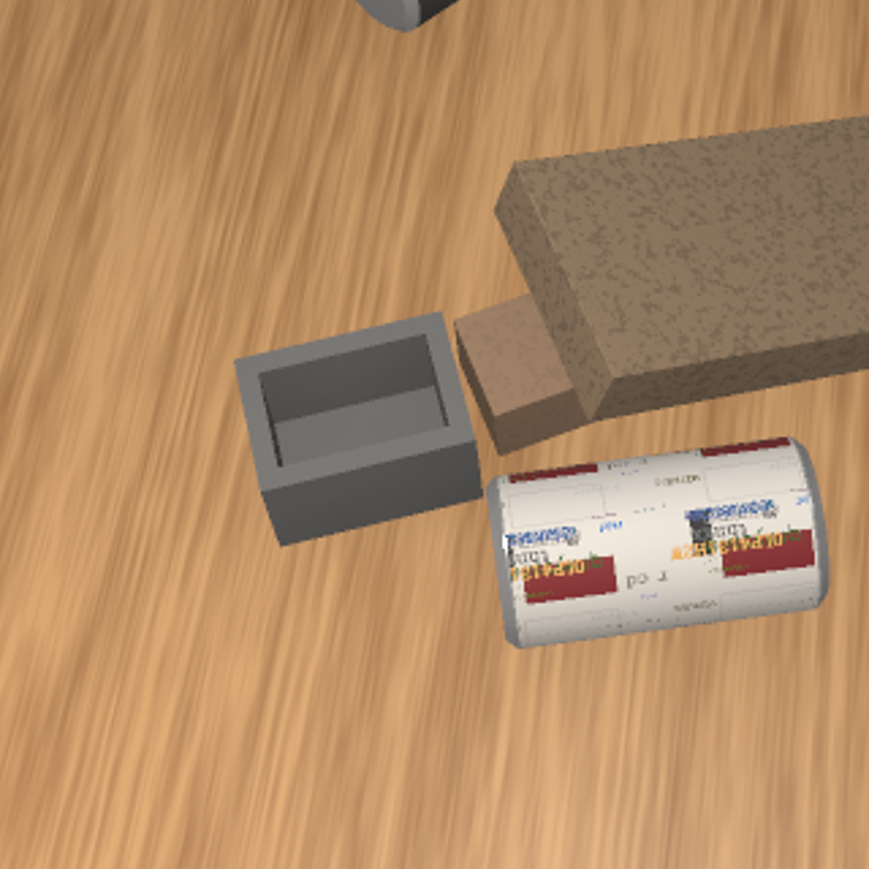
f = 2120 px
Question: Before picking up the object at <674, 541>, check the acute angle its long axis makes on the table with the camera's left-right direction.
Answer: About 6°.

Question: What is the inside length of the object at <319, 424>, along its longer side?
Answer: About 6.8cm.

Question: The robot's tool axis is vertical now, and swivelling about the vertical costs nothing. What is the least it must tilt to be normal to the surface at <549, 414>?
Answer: About 90°.

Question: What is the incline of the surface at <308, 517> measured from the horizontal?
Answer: About 90°.

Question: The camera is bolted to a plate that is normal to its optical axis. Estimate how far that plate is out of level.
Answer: About 27°.

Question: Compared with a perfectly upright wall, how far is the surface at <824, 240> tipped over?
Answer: About 70°.

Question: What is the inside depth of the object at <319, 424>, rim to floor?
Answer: About 4.4cm.

